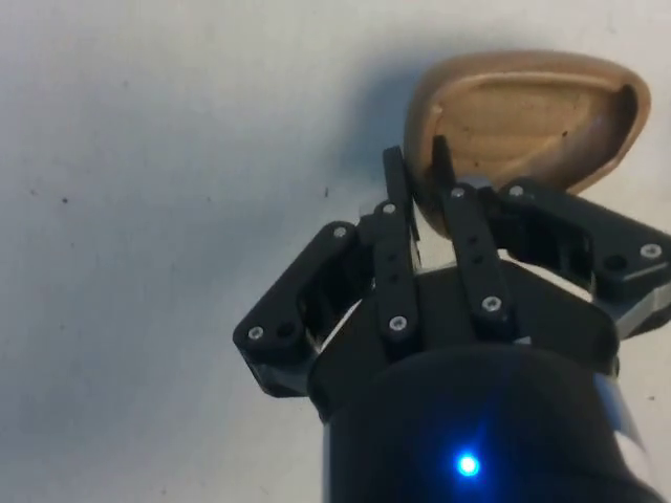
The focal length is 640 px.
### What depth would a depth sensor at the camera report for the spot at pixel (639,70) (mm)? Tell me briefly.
Somewhere near 281mm.

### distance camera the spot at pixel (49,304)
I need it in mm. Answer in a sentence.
It's about 314mm away.

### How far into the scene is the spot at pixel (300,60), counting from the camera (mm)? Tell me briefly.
Approximately 263mm.

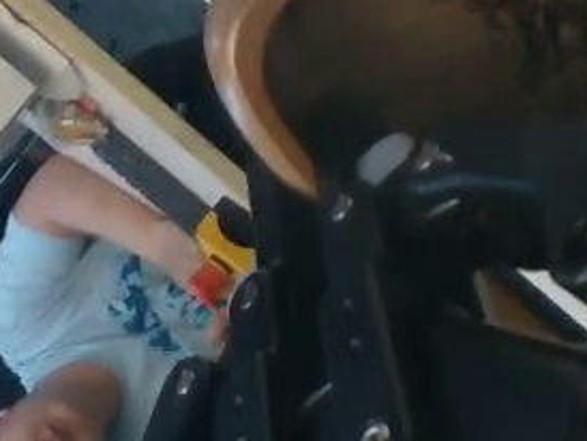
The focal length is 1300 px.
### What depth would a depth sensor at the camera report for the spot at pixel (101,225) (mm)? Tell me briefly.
Somewhere near 1754mm.

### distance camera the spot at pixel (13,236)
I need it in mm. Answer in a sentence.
It's about 1897mm away.

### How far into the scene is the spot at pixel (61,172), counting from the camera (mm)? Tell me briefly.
Approximately 1808mm.

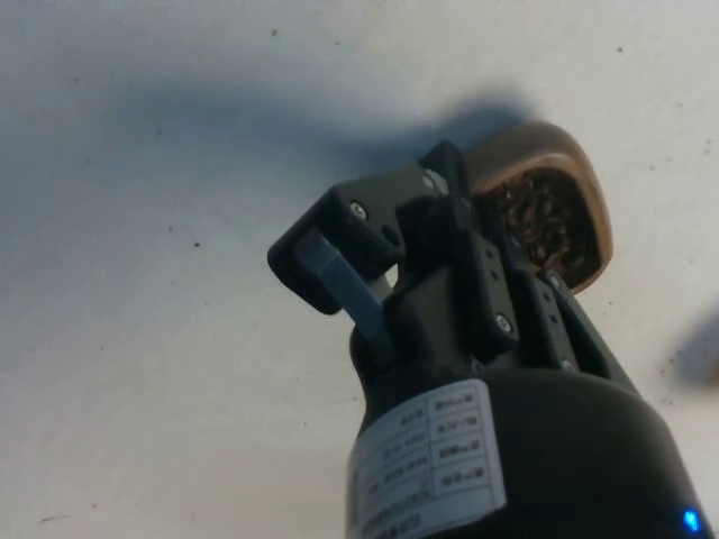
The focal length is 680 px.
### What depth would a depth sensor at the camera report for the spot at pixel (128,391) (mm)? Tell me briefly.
Somewhere near 330mm.

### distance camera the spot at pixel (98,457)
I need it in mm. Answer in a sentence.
It's about 362mm away.

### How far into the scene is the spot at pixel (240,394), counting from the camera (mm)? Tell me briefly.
Approximately 351mm.

